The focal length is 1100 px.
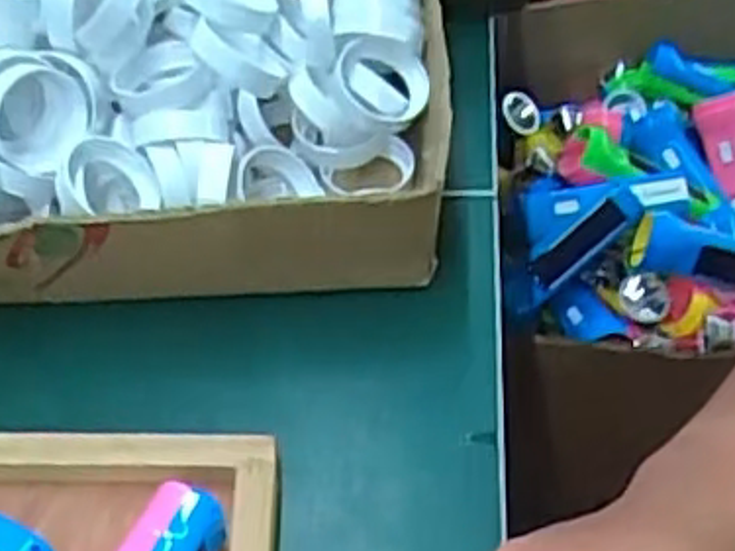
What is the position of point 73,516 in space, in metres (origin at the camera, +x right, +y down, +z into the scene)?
(-0.143, 0.117, 0.519)

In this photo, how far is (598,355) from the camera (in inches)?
34.28

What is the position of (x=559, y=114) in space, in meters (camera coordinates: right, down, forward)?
(0.193, -0.159, 1.136)

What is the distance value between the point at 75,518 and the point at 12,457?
4.2 centimetres

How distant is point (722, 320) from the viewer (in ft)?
2.93

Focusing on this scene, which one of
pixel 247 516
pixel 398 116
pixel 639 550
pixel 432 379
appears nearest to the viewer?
pixel 639 550

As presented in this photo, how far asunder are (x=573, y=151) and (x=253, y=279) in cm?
49.7

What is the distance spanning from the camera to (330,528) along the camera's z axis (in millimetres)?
507

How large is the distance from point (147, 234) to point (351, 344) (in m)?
0.12

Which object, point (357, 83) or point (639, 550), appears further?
point (357, 83)

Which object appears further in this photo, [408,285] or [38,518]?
[408,285]

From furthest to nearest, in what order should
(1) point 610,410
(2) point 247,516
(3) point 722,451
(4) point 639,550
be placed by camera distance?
(1) point 610,410, (2) point 247,516, (3) point 722,451, (4) point 639,550

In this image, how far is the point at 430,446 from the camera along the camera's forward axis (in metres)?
0.54

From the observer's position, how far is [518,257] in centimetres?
96.5

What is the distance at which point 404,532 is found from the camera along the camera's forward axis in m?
0.51

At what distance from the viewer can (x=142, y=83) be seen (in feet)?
1.96

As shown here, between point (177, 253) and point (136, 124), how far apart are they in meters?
0.07

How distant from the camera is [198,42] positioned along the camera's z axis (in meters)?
0.59

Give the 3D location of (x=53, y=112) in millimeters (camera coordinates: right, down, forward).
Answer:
(-164, -84, 580)

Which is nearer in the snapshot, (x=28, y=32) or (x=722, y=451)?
(x=722, y=451)

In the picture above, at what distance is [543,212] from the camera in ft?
3.26

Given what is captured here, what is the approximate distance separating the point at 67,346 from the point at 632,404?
484 millimetres

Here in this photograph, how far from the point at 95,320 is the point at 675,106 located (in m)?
0.72
